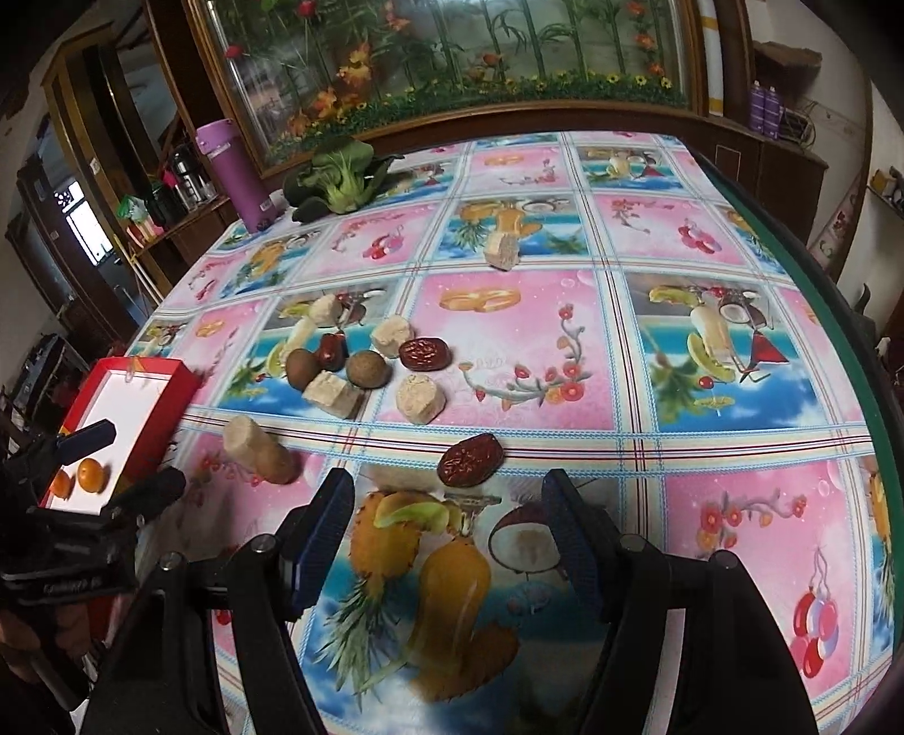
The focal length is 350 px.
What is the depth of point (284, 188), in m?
0.344
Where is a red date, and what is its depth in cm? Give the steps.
Pixel: (469, 463)
Endpoints: (439, 478), (502, 446)
Size in pixels = sqrt((502 - 439)^2 + (478 - 446)^2) = 71 px
Physical size: about 3.0 cm
Distance from the camera = focal length * physical size / size in pixels = 350 * 3.0 / 71 = 14.8 cm
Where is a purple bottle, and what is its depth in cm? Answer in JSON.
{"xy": [218, 139], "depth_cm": 34.2}
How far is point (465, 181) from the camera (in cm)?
37.6
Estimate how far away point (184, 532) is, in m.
0.157
